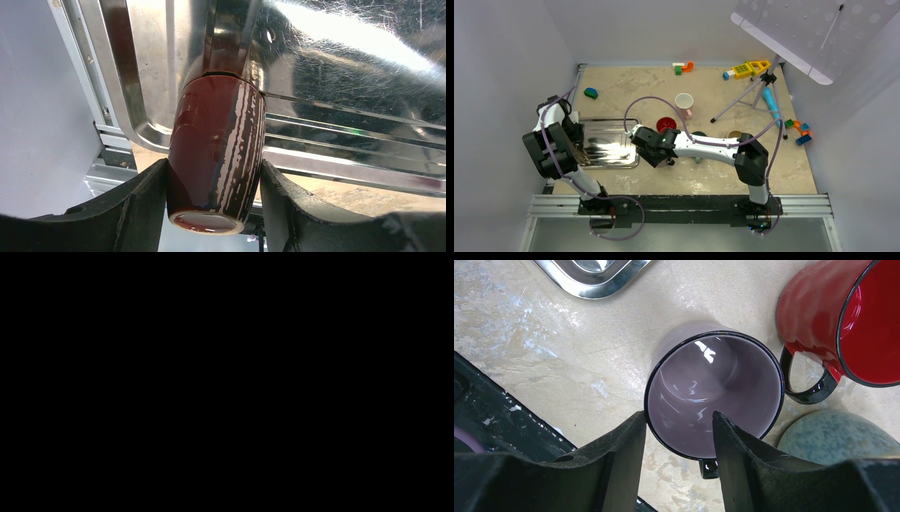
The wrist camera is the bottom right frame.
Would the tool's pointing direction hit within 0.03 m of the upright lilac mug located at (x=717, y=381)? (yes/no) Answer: No.
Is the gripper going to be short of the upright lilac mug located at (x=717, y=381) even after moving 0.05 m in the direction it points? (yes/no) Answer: Yes.
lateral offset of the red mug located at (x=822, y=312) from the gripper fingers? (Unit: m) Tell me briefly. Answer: Approximately 0.091 m to the right.
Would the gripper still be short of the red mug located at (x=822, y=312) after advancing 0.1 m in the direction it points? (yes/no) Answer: No.
